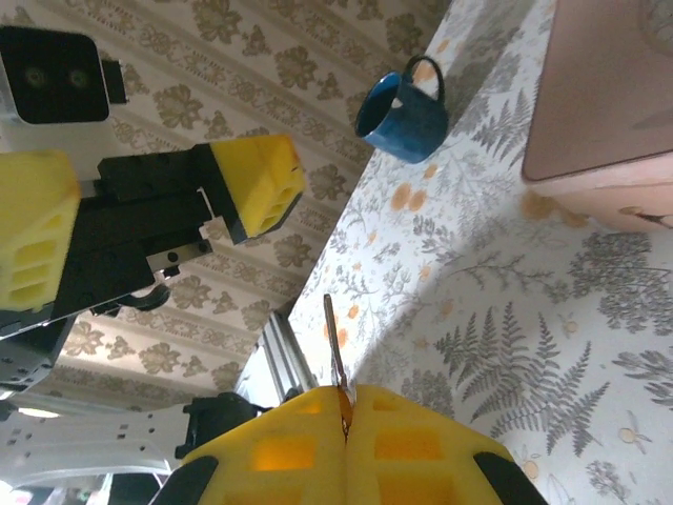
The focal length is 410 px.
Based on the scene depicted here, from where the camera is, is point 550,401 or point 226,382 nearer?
point 550,401

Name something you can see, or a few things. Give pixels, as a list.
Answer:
- key (334, 347)

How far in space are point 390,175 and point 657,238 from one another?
1.208 ft

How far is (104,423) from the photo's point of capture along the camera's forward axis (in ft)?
1.405

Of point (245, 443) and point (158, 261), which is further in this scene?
point (158, 261)

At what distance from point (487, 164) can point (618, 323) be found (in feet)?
0.697

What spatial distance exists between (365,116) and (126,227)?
39.7 centimetres

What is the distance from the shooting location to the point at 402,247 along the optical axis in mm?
498

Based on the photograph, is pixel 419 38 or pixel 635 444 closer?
pixel 635 444

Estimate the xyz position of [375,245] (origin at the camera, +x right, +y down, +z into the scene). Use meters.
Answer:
(0.049, -0.009, 0.552)

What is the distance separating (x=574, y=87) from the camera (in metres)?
0.249

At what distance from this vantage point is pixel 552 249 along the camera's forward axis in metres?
0.320

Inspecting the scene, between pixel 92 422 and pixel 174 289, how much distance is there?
1.010 ft

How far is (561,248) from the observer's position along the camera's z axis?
0.314 m

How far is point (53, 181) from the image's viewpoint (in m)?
0.116

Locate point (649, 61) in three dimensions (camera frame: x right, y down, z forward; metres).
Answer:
(0.162, -0.100, 0.212)

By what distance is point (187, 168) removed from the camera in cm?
23.4

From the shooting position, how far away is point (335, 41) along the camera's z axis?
2.192 feet
